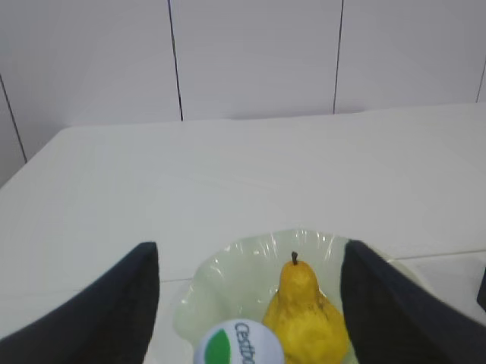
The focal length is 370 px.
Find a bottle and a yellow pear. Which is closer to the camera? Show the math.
Bottle: at (241, 341), depth ≈ 13.5 cm
Yellow pear: at (307, 325), depth ≈ 29.0 cm
Depths: 13.5 < 29.0
Answer: bottle
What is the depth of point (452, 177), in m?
0.634
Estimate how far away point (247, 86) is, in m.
0.946
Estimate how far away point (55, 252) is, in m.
0.484
